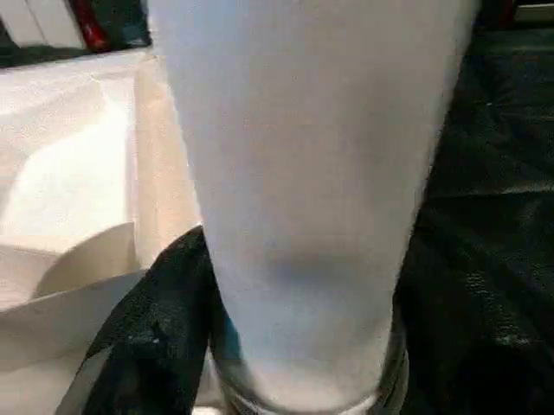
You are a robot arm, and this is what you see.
The camera sees the spot at pixel <454, 348> at a depth of 6.4 cm.
From the viewpoint of this photo, the leg at <302, 173> is 5.0 cm away.
When the spot at pixel <468, 341> and the spot at pixel <237, 367> are compared by camera distance, the farther is the spot at pixel <237, 367>.
